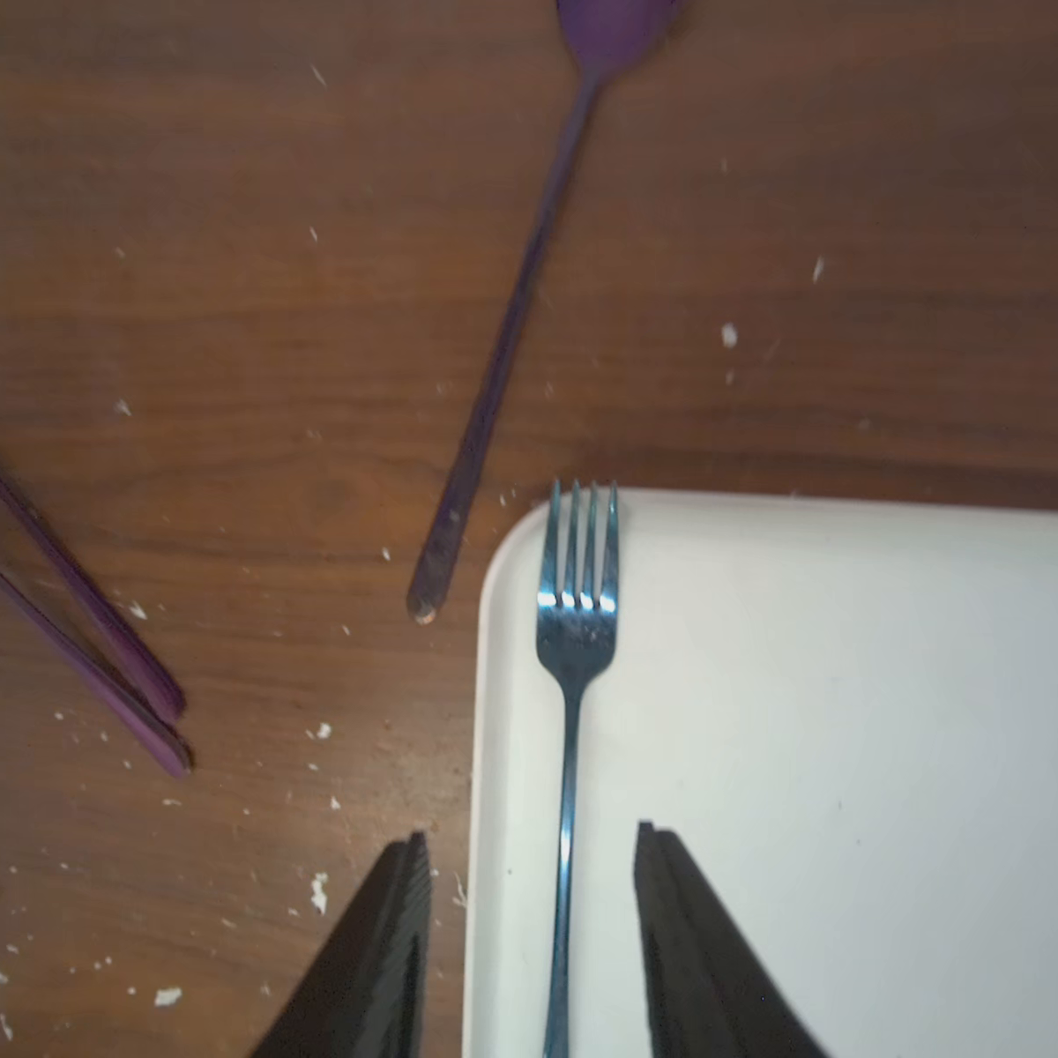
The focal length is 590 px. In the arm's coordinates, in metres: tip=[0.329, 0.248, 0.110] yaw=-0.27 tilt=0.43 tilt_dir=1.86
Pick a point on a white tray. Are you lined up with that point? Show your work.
White tray: at (922, 734)
Going straight down, the gripper lands at: (569, 686)
Error right in the image ≈ 0.096 m
Error up in the image ≈ -0.008 m
Image right, in the arm's axes = (cos(yaw), sin(yaw)) = (cos(-0.27), sin(-0.27)) = (0.964, -0.267)
Image up, in the arm's axes = (-sin(yaw), cos(yaw)) = (0.267, 0.964)
Move = error right · image right + error up · image up = 0.096 · (0.964, -0.267) + (-0.008) · (0.267, 0.964) = (0.090, -0.033) m
Target = tip + move = (0.329, 0.248) + (0.090, -0.033) = (0.419, 0.215) m
Distance to move = √(0.090² + (-0.033)²) = 0.096 m
Lined up (within 0.02 m)? 0.096 ≥ 0.02, so no
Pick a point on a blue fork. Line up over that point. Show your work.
Blue fork: at (575, 641)
Going straight down, the gripper lands at: (569, 686)
Error right in the image ≈ 0.002 m
Error up in the image ≈ 0.013 m
Image right, in the arm's axes = (cos(yaw), sin(yaw)) = (cos(-0.27), sin(-0.27)) = (0.964, -0.267)
Image up, in the arm's axes = (-sin(yaw), cos(yaw)) = (0.267, 0.964)
Move = error right · image right + error up · image up = 0.002 · (0.964, -0.267) + 0.013 · (0.267, 0.964) = (0.005, 0.012) m
Target = tip + move = (0.329, 0.248) + (0.005, 0.012) = (0.334, 0.260) m
Distance to move = √(0.005² + 0.012²) = 0.013 m
Lined up to begin with (within 0.02 m)? 0.013 < 0.02, so yes
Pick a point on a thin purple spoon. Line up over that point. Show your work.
Thin purple spoon: at (517, 315)
Going straight down, the gripper lands at: (569, 686)
Error right in the image ≈ -0.019 m
Error up in the image ≈ 0.102 m
Image right, in the arm's axes = (cos(yaw), sin(yaw)) = (cos(-0.27), sin(-0.27)) = (0.964, -0.267)
Image up, in the arm's axes = (-sin(yaw), cos(yaw)) = (0.267, 0.964)
Move = error right · image right + error up · image up = -0.019 · (0.964, -0.267) + 0.102 · (0.267, 0.964) = (0.009, 0.103) m
Target = tip + move = (0.329, 0.248) + (0.009, 0.103) = (0.338, 0.351) m
Distance to move = √(0.009² + 0.103²) = 0.103 m
Lined up to begin with (within 0.02 m)? 0.103 ≥ 0.02, so no
